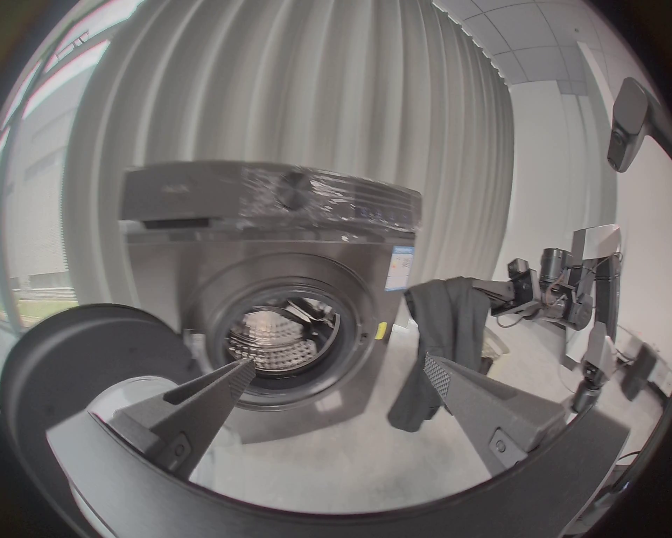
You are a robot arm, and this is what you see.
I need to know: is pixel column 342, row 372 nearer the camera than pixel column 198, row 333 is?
no
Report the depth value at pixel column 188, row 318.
From the lens, pixel column 188, row 318 is about 0.272 m away.
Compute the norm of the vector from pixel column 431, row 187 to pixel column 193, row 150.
The 3D distance between pixel column 431, row 187 and pixel column 193, row 150 comes to 1.181 m.
